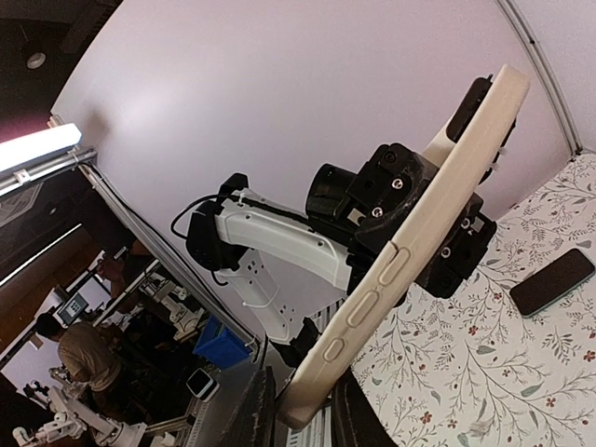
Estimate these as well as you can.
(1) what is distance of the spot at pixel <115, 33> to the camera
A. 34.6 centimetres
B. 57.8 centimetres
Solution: B
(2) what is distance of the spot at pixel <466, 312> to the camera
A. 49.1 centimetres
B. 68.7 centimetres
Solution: A
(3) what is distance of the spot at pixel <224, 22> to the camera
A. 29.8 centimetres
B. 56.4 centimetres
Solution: B
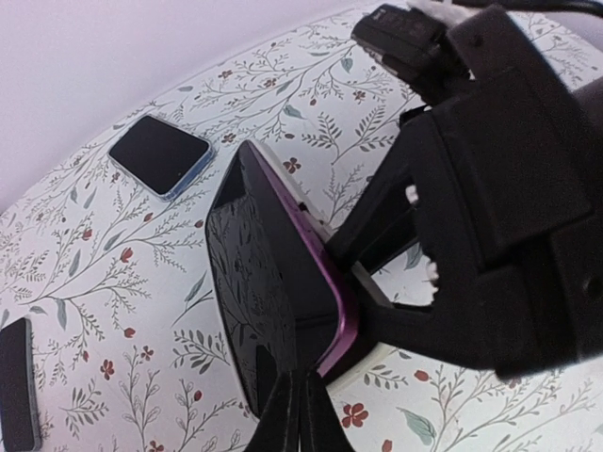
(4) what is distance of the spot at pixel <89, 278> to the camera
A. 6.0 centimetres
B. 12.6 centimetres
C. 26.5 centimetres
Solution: C
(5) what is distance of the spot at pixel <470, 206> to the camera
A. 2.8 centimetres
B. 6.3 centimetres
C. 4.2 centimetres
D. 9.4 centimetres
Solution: B
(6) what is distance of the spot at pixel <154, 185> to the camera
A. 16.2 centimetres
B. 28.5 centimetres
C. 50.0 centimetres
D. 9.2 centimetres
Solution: B
